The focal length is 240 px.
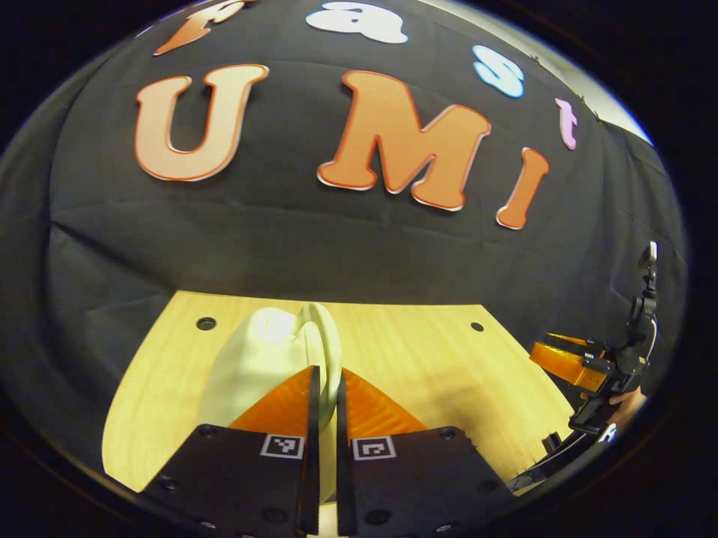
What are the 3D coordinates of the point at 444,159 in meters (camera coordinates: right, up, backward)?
(0.207, 0.286, -0.479)

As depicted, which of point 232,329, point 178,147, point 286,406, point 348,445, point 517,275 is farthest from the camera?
point 517,275

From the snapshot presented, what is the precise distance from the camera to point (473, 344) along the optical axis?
26.82 inches

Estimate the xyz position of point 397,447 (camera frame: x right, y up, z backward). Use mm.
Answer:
(17, -72, -62)

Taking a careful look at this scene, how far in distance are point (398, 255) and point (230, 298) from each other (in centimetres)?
52.1

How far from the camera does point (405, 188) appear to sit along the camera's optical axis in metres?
0.529

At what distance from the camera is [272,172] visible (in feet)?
1.464

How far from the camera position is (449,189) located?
53.0 cm

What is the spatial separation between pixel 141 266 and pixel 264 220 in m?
0.440

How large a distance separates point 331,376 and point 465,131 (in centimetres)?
59.8

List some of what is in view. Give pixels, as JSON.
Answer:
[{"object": "suitcase lid handle", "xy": [327, 340]}]

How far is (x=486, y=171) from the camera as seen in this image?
49.6cm

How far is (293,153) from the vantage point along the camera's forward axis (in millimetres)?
428

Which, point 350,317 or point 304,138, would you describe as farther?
point 350,317

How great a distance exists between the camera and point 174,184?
0.397m

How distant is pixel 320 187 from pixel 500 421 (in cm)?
79.5

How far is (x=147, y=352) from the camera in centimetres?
37.3

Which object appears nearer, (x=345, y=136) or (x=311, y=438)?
(x=311, y=438)
